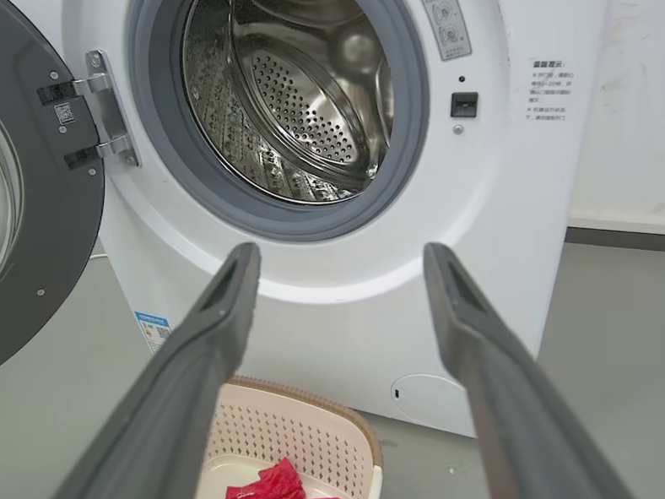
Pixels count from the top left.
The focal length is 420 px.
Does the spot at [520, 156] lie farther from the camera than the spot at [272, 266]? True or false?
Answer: False.
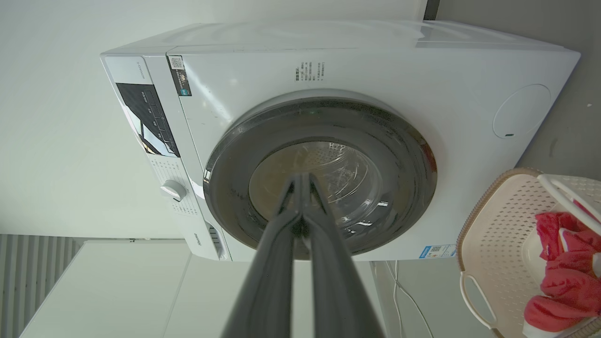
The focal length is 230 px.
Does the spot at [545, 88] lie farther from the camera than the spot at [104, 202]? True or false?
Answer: False.
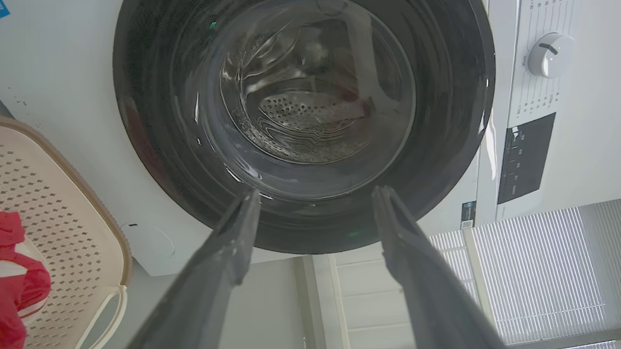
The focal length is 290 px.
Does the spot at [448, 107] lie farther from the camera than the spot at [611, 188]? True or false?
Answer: False.
